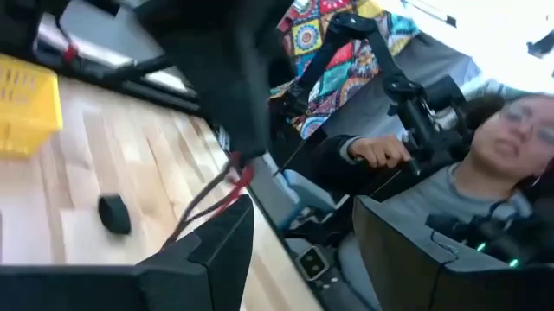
> Is the yellow basket located at (29,95) closer to the image's right edge than to its left edge?
no
> Which direction, right or left, would a camera pan that heads away from the small black block located at (112,208)?
right
> Which half of the photo could you skip when looking for the small black block located at (112,208), left or right?
right
